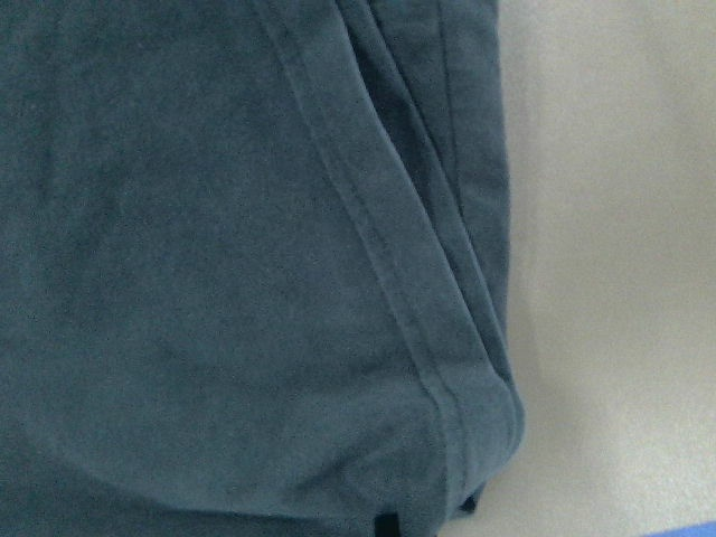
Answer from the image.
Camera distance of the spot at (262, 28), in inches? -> 5.8
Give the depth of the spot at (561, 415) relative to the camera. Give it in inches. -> 6.3
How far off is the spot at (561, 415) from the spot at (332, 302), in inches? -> 3.1
